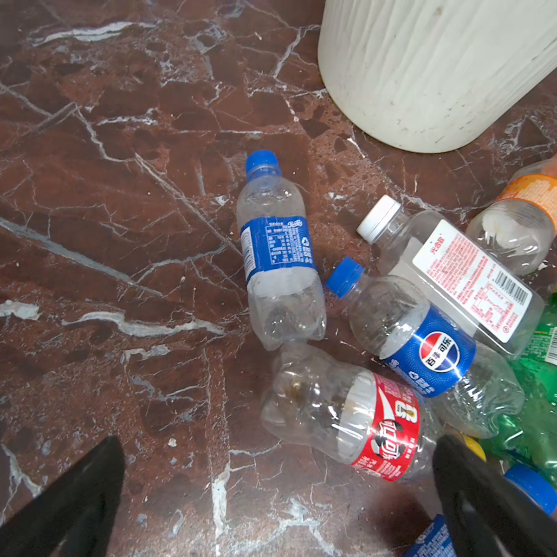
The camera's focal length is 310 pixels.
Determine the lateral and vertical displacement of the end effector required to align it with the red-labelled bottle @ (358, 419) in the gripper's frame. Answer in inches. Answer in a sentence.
The in-plane displacement from the gripper axis to the red-labelled bottle @ (358, 419) amounts to 2.0 inches right and 3.0 inches down.
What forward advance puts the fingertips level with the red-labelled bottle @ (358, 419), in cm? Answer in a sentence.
The red-labelled bottle @ (358, 419) lies ahead of the gripper tips, along the gripper axis, by 7.7 centimetres.
